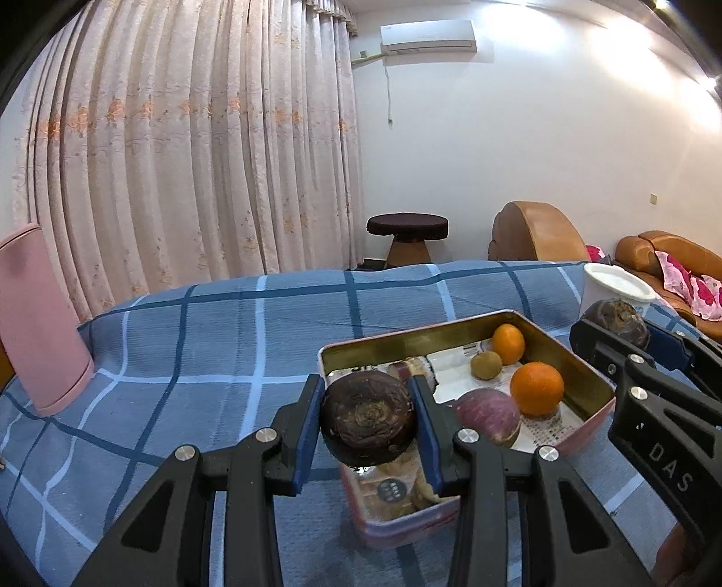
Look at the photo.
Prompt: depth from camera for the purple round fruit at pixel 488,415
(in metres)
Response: Around 0.142 m.

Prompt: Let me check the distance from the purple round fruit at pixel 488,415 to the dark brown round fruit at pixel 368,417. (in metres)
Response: Around 0.087 m.

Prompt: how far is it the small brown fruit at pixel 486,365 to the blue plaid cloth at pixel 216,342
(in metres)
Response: Around 0.276 m.

